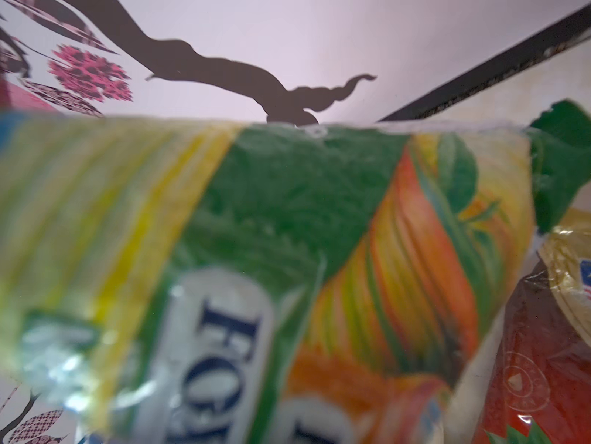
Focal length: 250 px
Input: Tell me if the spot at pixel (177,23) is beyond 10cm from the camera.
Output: Yes
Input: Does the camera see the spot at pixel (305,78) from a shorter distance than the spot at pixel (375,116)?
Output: Yes
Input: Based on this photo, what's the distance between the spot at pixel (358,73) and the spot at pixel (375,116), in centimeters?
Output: 8.3cm
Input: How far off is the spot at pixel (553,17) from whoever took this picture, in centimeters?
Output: 22.4cm
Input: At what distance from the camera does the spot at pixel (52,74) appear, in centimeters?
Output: 30.0cm
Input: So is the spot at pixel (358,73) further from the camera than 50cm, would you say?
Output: No
